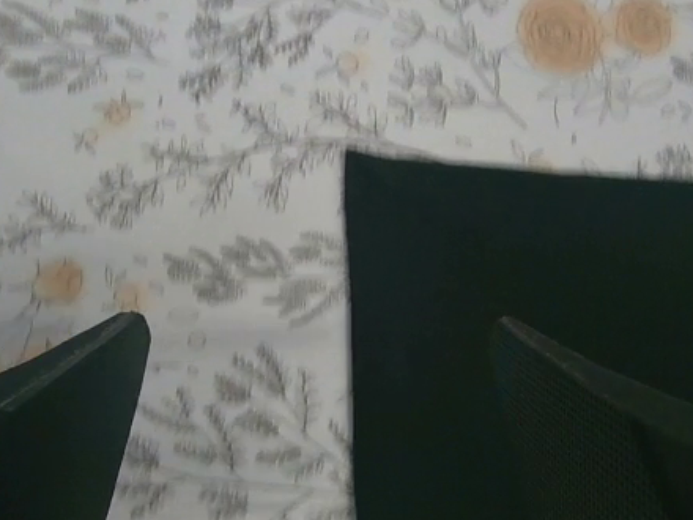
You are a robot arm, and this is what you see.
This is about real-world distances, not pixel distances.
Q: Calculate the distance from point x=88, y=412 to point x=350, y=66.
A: 186 millimetres
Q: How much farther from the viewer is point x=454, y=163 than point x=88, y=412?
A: 146 millimetres
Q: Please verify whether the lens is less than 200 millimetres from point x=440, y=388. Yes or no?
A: No
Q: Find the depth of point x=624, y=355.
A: 263 millimetres
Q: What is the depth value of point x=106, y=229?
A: 234 millimetres
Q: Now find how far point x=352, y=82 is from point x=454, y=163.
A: 54 millimetres
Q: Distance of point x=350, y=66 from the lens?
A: 256 millimetres
